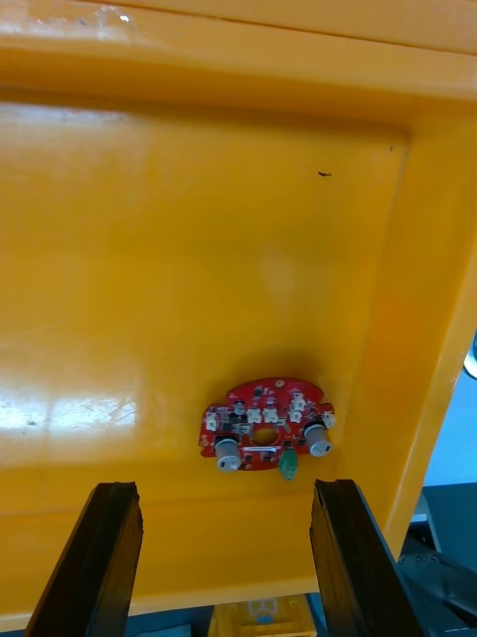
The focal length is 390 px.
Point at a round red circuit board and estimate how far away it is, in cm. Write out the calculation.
Pixel: (266, 430)
Endpoints: (199, 440), (332, 407)
Size in the image = sqrt((332 - 199)^2 + (440 - 407)^2) = 137 px
Real size ≈ 9.3 cm
Depth = focal length * real size / size in the image = 390 * 9.3 / 137 = 26.5 cm
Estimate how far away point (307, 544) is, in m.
0.272
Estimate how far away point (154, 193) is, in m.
0.205
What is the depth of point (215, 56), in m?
0.131
